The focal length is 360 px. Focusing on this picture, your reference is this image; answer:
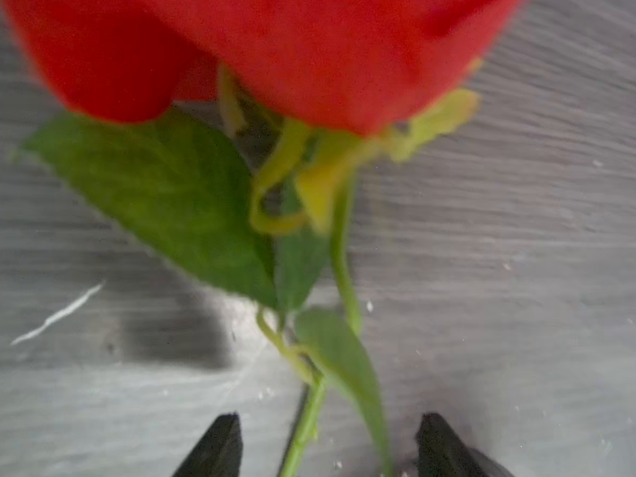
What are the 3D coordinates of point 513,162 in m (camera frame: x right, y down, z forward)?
(0.062, -0.022, 0.113)

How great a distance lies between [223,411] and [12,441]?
0.053m

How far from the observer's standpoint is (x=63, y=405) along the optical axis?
97 mm

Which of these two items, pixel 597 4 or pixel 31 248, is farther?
pixel 597 4

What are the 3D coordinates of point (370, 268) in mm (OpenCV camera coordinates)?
(16, 8, 111)

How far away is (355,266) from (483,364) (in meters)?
0.083

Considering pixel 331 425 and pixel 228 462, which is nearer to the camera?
pixel 228 462

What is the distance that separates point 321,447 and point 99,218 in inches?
4.32

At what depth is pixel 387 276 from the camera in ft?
0.377

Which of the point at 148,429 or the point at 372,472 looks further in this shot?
the point at 372,472

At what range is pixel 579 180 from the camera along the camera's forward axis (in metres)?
0.125

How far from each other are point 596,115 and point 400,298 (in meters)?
0.085

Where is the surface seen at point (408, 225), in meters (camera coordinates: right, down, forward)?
(0.028, -0.004, 0.109)

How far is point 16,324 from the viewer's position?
8.5cm

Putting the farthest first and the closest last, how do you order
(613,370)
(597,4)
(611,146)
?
(613,370) > (611,146) > (597,4)

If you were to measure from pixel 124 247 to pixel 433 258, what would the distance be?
0.090 m

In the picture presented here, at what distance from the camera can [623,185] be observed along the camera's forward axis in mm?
134

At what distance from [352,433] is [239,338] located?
6.7 cm

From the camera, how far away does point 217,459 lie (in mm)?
78

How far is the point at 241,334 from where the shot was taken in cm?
10.6

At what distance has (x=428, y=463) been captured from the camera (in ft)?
0.283

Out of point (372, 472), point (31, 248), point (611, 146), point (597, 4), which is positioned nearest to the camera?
point (31, 248)

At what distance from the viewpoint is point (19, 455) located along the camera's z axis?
9.9 cm
